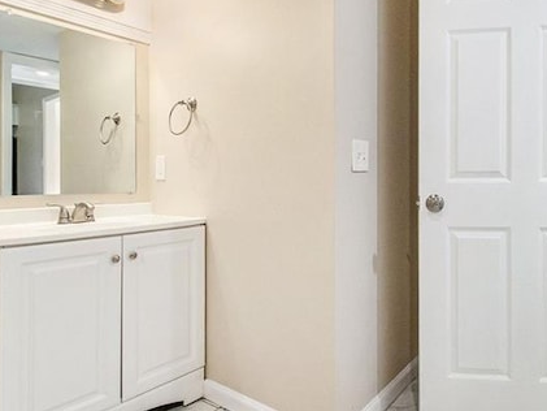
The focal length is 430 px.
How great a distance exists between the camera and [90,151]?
2282 mm

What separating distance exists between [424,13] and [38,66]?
174 centimetres

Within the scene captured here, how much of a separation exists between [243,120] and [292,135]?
31 cm

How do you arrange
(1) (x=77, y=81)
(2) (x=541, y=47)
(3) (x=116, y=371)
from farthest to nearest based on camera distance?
(1) (x=77, y=81), (3) (x=116, y=371), (2) (x=541, y=47)

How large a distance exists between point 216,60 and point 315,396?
1.52 metres

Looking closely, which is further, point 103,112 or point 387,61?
point 103,112

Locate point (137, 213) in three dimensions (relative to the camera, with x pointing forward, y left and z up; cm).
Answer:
(242, 72, -4)

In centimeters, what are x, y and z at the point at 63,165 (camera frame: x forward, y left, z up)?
(219, 99, 19)

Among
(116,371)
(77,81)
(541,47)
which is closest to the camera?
(541,47)

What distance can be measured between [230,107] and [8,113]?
96cm

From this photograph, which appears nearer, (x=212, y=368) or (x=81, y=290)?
(x=81, y=290)

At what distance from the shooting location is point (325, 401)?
164 cm

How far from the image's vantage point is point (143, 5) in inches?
95.3

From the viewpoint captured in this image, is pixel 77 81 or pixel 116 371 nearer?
pixel 116 371

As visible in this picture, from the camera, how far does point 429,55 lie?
170cm

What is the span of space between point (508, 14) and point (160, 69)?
172 cm

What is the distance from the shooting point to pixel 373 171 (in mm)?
1837

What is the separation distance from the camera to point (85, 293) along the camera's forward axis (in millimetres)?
1750

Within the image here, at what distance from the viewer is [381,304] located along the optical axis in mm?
1930

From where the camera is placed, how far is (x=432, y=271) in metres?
1.74

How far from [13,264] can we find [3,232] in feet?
0.97

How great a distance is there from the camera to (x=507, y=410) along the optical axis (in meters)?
1.67

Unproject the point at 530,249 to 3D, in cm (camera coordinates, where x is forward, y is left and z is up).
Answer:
(161, -102, -17)
